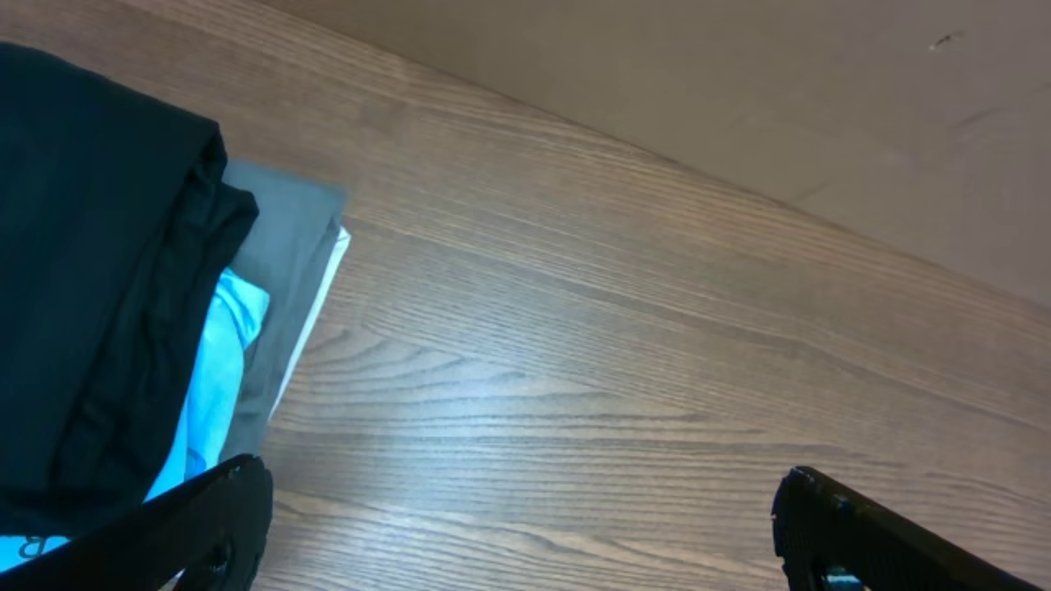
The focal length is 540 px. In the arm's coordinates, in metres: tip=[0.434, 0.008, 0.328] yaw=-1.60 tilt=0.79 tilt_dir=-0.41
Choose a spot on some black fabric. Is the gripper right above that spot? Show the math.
Black fabric: at (125, 224)
Where the gripper would land: (366, 450)
Offset right in the image ≈ -0.126 m
Offset up in the image ≈ 0.098 m
Image right, in the arm's axes = (cos(yaw), sin(yaw)) = (cos(-1.60), sin(-1.60)) = (-0.029, -1.000)
Image up, in the arm's axes = (-sin(yaw), cos(yaw)) = (1.000, -0.029)
Move = offset right × image right + offset up × image up = -0.126 × (-0.029, -1.000) + 0.098 × (1.000, -0.029) = (0.102, 0.123) m
Goal = tip + move = (0.434, 0.008) + (0.102, 0.123) = (0.536, 0.131) m
Length of the move = √(0.102² + 0.123²) = 0.160 m
Lined up (within 0.02 m)? 0.160 ≥ 0.02, so no
